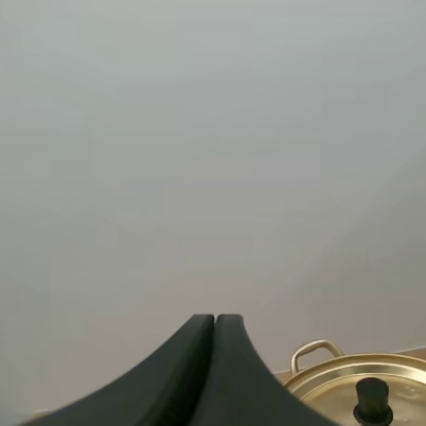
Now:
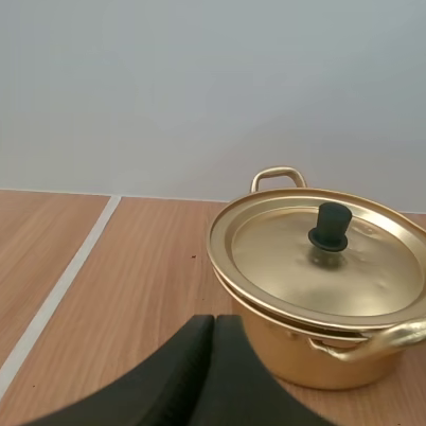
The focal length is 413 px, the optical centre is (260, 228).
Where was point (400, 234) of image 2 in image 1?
out of view
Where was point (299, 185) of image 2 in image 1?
[335, 355]
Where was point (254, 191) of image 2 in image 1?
[295, 372]
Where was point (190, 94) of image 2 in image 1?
[220, 288]
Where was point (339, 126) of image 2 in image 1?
[359, 282]
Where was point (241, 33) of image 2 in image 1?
[252, 229]
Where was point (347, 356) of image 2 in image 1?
out of view
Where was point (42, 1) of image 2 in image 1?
[90, 246]
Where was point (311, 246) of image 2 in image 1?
out of view
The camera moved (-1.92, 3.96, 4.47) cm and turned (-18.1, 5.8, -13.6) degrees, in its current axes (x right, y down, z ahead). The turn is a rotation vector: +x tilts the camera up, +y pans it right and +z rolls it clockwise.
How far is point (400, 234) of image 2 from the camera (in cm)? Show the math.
In image 1: out of view, so can't triangulate
Depth ≈ 31.9 cm
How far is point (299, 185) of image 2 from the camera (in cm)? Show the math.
In image 1: (335, 355)
Lens distortion: small
With the camera's turn undone = (335, 355) rotated by (18.1, -5.8, 13.6) degrees = (275, 229)
Parallax in y = 229 - 185 = 44 px
Pixels from centre = 229 - 228 = 1 px
Depth = (focal length · move down - pixels from centre · move ahead) / parallax = (413 · 3.96 - 1 · 4.47) / 44 = (1635.48 - 4.47) / 44 = 1631.01 / 44 = 37.1 cm
